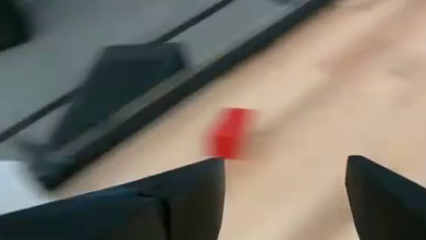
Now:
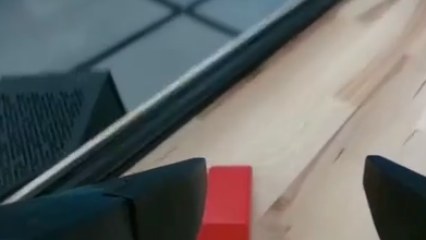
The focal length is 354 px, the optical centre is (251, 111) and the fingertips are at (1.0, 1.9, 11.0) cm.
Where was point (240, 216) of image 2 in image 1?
[233, 133]
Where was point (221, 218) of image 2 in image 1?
[221, 133]
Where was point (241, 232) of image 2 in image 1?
[232, 142]
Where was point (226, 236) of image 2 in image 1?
[223, 143]
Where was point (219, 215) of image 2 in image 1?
[221, 132]
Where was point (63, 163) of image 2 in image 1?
[130, 108]
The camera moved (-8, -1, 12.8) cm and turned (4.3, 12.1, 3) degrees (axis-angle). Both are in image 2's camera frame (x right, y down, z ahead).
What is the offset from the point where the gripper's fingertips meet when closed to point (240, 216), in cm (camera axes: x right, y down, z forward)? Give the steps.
Match in image 1: (233, 133)
Lens distortion: small
With the camera's turn undone = (233, 133) rotated by (-4.3, -12.1, -3) degrees = (158, 164)
Shift in x = 158 − 240 = -82 px
Pixels from centre = 158 − 251 = -93 px
Depth = (focal length × move right − pixels from centre × move ahead) ÷ shift = (354 × (-8) − (-93) × 12.8) ÷ (-82) = (-2832 − (-1190.4)) ÷ (-82) = -1641.6 ÷ (-82) = 20.0 cm
Right of the camera = (x − centre x) × depth ÷ focal length = (240 − 251) × 20.0 ÷ 354 = -0.6 cm
Down from the camera = (y − centre y) × depth ÷ focal length = (216 − 111) × 20.0 ÷ 354 = 5.9 cm
From the fingertips = (right, down, depth) − fingertips = (-0.6, 5.9, 20.0) − (1.0, 1.9, 11.0) = (-1.6, 4.0, 9.0) cm
Between the fingers? no
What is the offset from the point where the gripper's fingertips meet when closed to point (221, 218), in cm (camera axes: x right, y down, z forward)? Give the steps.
Match in image 1: (221, 133)
Lens distortion: small
With the camera's turn undone = (221, 133) rotated by (-4.3, -12.1, -3) degrees = (145, 165)
Shift in x = 145 − 221 = -76 px
Pixels from centre = 145 − 251 = -106 px
Depth = (focal length × move right − pixels from centre × move ahead) ÷ shift = (354 × (-8) − (-106) × 12.8) ÷ (-76) = (-2832 − (-1356.8)) ÷ (-76) = -1475.2 ÷ (-76) = 19.4 cm
Right of the camera = (x − centre x) × depth ÷ focal length = (221 − 251) × 19.4 ÷ 354 = -1.6 cm
Down from the camera = (y − centre y) × depth ÷ focal length = (218 − 111) × 19.4 ÷ 354 = 5.9 cm
From the fingertips = (right, down, depth) − fingertips = (-1.6, 5.9, 19.4) − (1.0, 1.9, 11.0) = (-2.6, 4.0, 8.4) cm
Between the fingers? no
